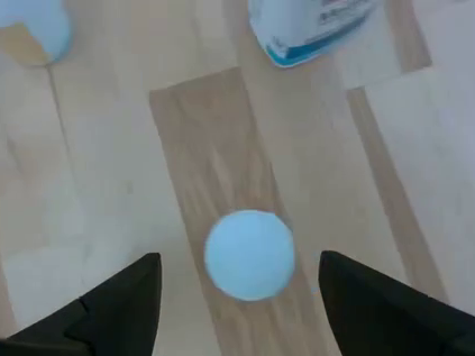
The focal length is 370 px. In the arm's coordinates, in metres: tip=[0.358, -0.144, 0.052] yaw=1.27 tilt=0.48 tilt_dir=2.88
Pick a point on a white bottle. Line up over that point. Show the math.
White bottle: pixel (25, 26)
Going straight down, the gripper lands at: (240, 269)
Offset right in the picture ~ -0.084 m
Offset up in the picture ~ 0.096 m
Picture right, in the arm's axes = (cos(yaw), sin(yaw)) = (cos(1.27), sin(1.27)) = (0.296, 0.955)
Picture up, in the arm's axes = (-sin(yaw), cos(yaw)) = (-0.955, 0.296)
Move = offset right * picture right + offset up * picture up = -0.084 * (0.296, 0.955) + 0.096 * (-0.955, 0.296) = (-0.117, -0.052) m
New position = tip + move = (0.358, -0.144) + (-0.117, -0.052) = (0.241, -0.196) m
Distance to move = sqrt((-0.117)**2 + (-0.052)**2) = 0.128 m
Already lined up (within 0.02 m)? 0.128 >= 0.02, so no
